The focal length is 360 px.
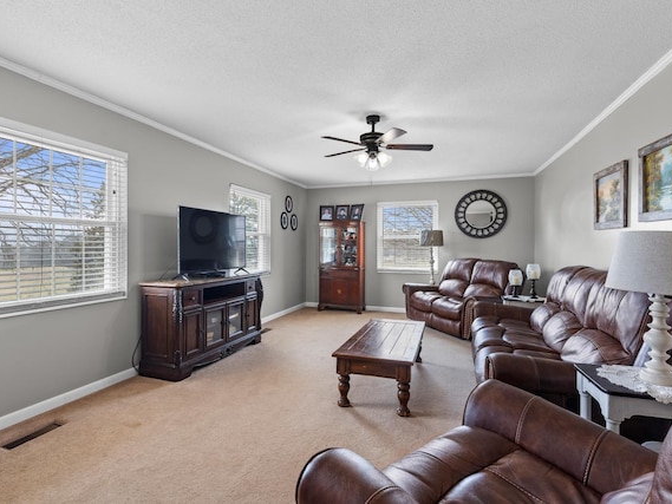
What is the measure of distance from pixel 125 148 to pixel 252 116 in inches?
46.9

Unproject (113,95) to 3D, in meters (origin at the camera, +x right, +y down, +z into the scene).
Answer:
(-1.81, -1.28, 2.92)

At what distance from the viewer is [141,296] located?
3.45 m

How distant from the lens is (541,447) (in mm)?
1298

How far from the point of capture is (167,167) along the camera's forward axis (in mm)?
3763

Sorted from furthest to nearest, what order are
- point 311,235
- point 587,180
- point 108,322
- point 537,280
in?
point 311,235 → point 537,280 → point 587,180 → point 108,322

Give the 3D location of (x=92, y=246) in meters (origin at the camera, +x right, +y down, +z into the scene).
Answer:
(-2.08, -0.05, 3.06)

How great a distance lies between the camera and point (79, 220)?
9.60 ft

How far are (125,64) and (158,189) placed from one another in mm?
1450

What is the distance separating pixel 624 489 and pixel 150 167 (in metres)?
4.00

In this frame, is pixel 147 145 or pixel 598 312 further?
pixel 147 145

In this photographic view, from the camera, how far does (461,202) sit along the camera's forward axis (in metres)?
6.20

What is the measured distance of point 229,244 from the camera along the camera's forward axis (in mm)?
4334

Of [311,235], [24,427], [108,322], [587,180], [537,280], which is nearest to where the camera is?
[24,427]

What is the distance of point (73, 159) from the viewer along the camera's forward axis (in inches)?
114

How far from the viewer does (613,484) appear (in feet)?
3.63

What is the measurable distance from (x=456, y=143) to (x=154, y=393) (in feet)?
13.2

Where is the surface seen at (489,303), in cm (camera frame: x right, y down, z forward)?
(166, 56, 386)

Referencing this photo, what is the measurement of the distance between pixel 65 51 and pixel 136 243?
1.67m

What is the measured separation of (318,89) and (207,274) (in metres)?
2.43

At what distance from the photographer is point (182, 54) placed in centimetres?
230

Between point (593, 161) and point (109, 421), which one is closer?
point (109, 421)

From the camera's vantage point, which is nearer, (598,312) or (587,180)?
(598,312)
